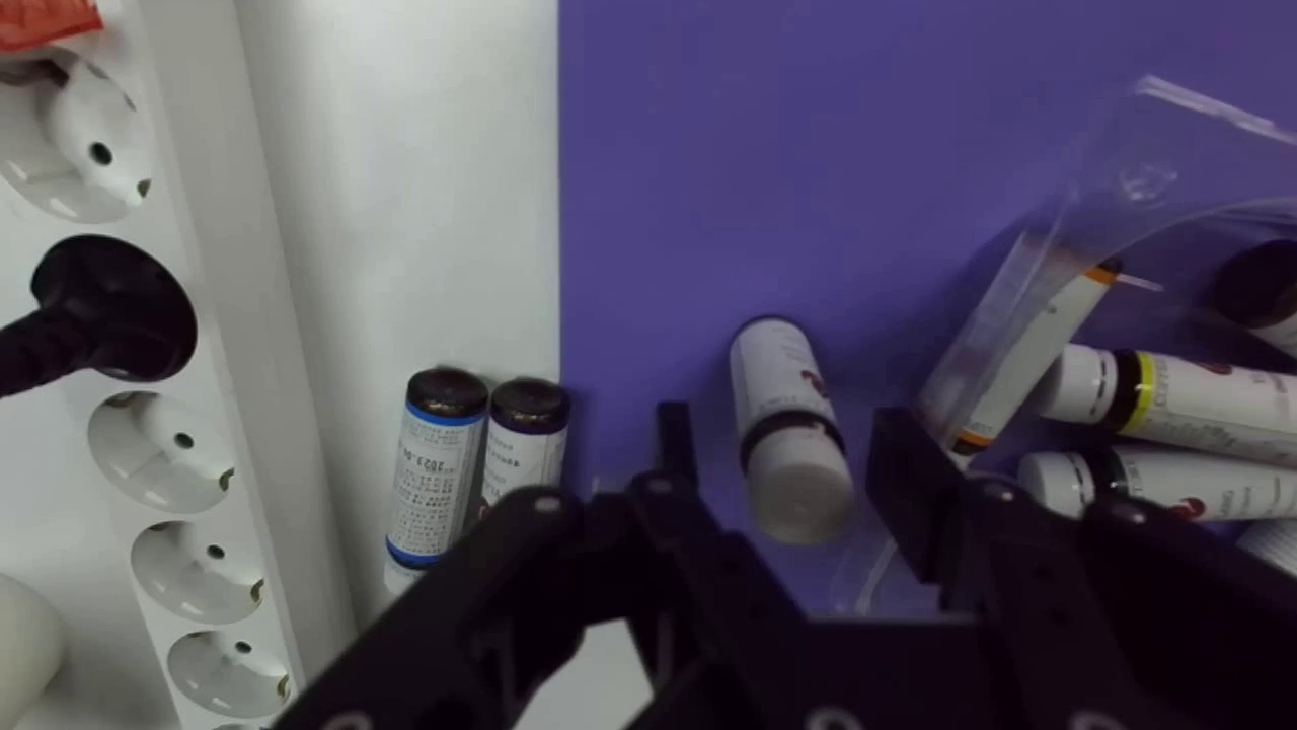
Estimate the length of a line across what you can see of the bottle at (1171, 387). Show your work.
Physical size ~ 2.3 cm
Edge pixels: (1162, 441), (1177, 357)
Apparent size = sqrt((1177 - 1162)**2 + (441 - 357)**2) = 85 px
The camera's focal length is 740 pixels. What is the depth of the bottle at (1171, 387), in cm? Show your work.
Distance from the camera = focal length * physical size / apparent size = 740 * 2.3 / 85 = 20.0 cm
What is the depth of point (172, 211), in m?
0.176
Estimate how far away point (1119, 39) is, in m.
0.187
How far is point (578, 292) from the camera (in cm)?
22.1
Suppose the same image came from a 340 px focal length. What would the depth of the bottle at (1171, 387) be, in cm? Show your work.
Distance from the camera = focal length * physical size / apparent size = 340 * 2.3 / 85 = 9.2 cm
